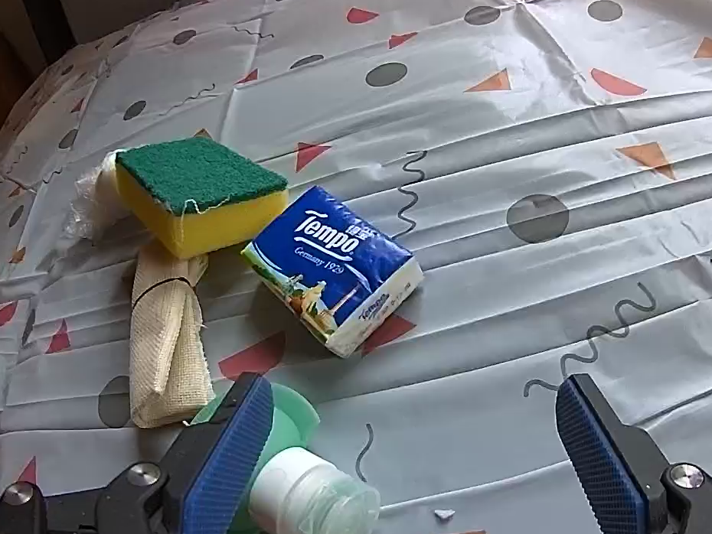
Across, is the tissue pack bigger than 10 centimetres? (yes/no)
no
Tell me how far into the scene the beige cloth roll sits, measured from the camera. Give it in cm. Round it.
19 centimetres
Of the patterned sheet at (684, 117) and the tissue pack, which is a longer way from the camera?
the patterned sheet
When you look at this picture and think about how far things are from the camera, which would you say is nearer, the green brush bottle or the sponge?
the green brush bottle
